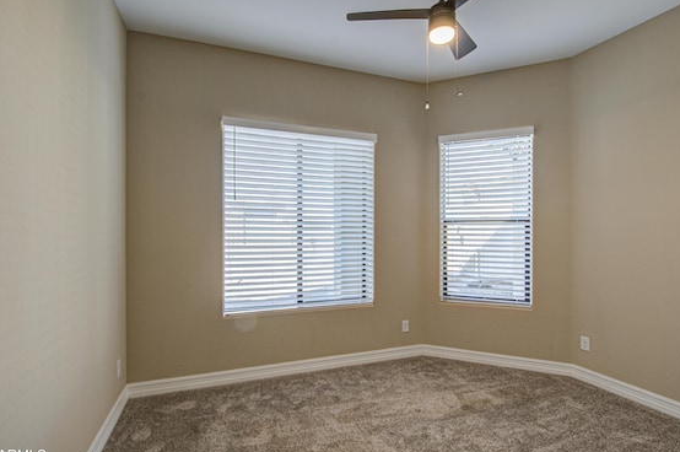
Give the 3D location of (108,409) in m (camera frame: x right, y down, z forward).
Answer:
(-1.48, 1.18, 2.55)

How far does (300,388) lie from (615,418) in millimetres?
2321

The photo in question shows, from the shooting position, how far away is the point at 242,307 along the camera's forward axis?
11.1 ft

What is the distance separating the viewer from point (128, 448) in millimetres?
2364

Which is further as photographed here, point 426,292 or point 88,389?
point 426,292

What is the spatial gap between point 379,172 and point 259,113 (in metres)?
1.29

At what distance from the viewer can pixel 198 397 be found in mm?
3053

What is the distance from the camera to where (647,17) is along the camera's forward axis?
275 cm

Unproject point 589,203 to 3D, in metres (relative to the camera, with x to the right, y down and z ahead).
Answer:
(2.19, -0.20, 3.29)

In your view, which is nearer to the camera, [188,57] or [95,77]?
[95,77]

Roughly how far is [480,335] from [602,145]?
2044mm

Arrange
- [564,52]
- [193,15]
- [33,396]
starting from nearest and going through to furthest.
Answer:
[33,396] < [193,15] < [564,52]

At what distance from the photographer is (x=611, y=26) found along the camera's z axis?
9.44 feet

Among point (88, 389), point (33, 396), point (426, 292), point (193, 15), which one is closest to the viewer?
point (33, 396)

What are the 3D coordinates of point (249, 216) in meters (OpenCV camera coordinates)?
(-0.78, -0.08, 3.38)

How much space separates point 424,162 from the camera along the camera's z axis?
13.3 ft

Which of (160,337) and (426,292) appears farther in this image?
(426,292)

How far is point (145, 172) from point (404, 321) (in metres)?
2.76

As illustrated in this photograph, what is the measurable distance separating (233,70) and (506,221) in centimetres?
287

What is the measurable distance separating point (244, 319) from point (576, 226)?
3065 mm

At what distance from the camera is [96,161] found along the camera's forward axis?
2283 mm

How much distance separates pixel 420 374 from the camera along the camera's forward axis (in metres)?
3.51

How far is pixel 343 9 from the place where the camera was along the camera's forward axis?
2693 mm
